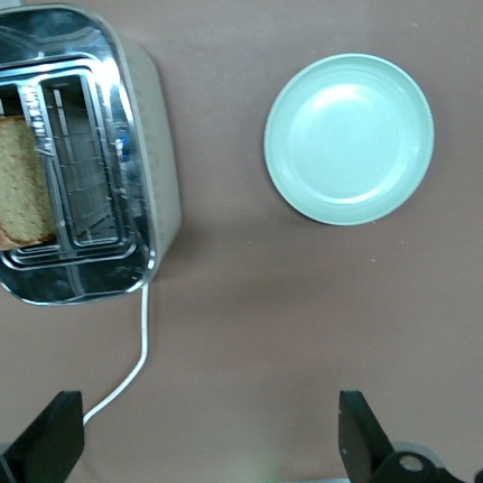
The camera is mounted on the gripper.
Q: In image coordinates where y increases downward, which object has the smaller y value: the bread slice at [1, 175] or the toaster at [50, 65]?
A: The toaster.
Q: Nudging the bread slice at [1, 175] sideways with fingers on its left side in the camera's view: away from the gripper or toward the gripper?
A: Toward the gripper.
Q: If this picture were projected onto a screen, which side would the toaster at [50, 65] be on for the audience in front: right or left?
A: Left.
